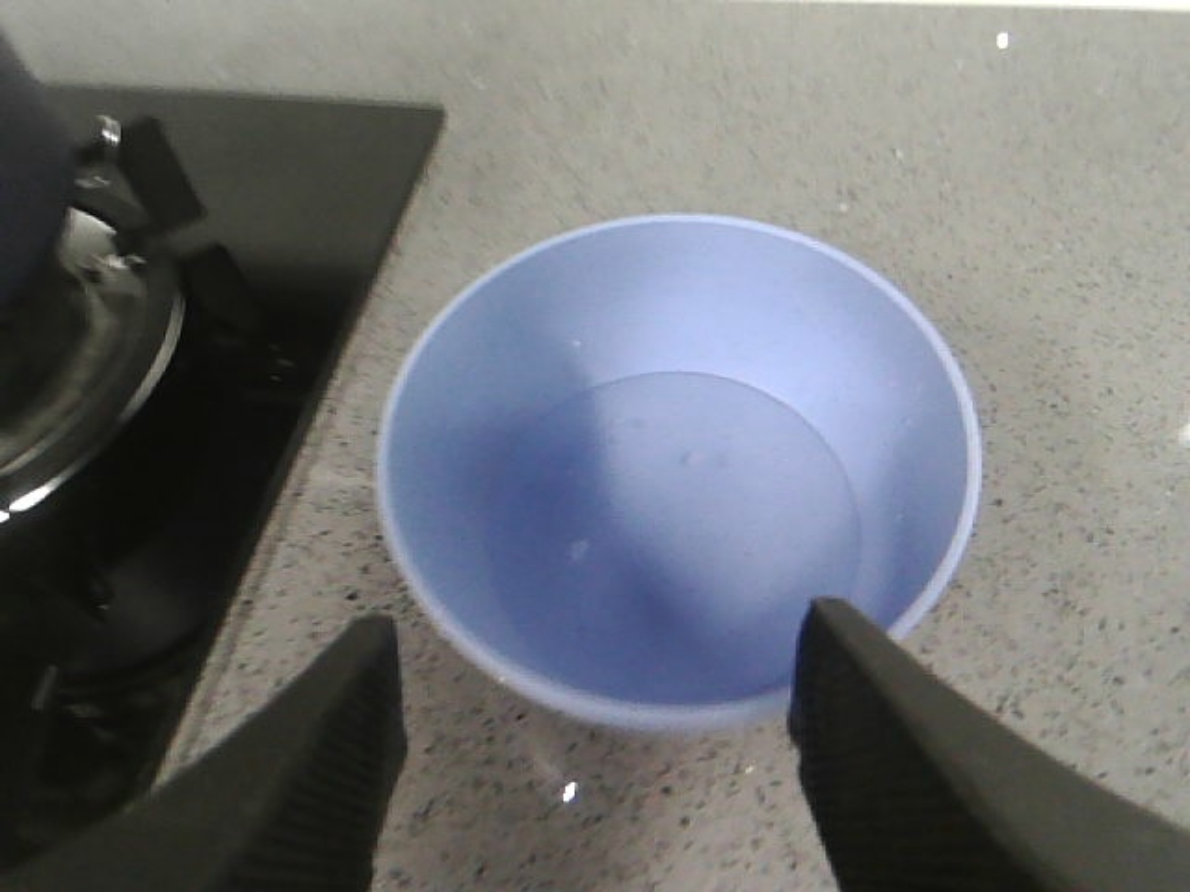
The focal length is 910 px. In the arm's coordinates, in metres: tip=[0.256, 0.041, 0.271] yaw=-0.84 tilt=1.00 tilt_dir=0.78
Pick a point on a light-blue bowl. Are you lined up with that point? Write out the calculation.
Light-blue bowl: pixel (677, 465)
Going straight down, the gripper lands at: (660, 886)
Offset right in the image ≈ 0.014 m
Offset up in the image ≈ 0.119 m
Image right, in the arm's axes = (cos(yaw), sin(yaw)) = (cos(-0.84), sin(-0.84)) = (0.667, -0.745)
Image up, in the arm's axes = (-sin(yaw), cos(yaw)) = (0.745, 0.667)
Move = offset right × image right + offset up × image up = 0.014 × (0.667, -0.745) + 0.119 × (0.745, 0.667) = (0.098, 0.069) m
Target = tip + move = (0.256, 0.041) + (0.098, 0.069) = (0.354, 0.110) m
Length of the move = √(0.098² + 0.069²) = 0.120 m
Lined up (within 0.02 m)? 0.120 ≥ 0.02, so no
